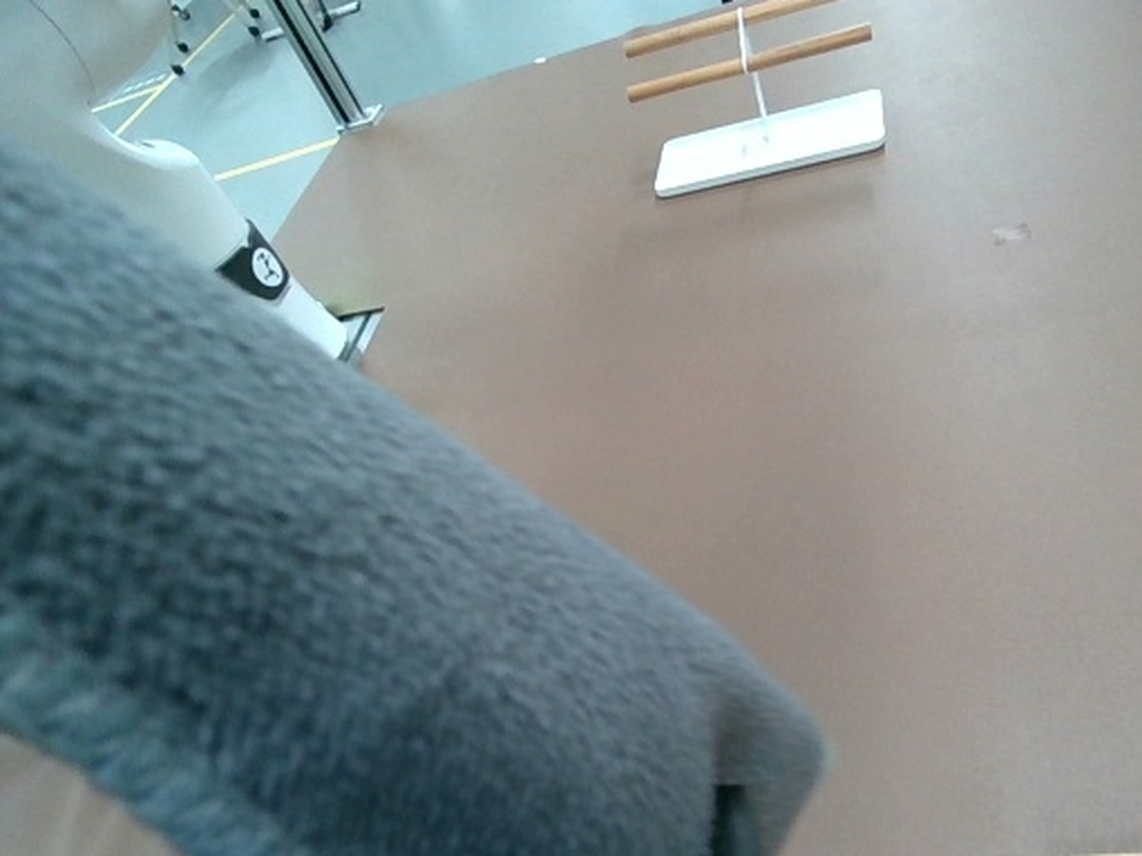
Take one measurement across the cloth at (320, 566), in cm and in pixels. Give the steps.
Actual span ≈ 5.6 cm
Edge pixels: (144, 821), (423, 419)
Apparent span = √((423 − 144)² + (821 − 419)²) = 489 px
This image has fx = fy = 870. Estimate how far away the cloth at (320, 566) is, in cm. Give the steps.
Depth = focal length × actual span ÷ apparent span = 870 × 5.6 ÷ 489 = 10.0 cm
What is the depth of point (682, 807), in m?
0.129
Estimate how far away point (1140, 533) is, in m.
0.507
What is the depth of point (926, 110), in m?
0.878
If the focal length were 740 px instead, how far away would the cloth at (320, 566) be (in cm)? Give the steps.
Depth = focal length × actual span ÷ apparent span = 740 × 5.6 ÷ 489 = 8.5 cm
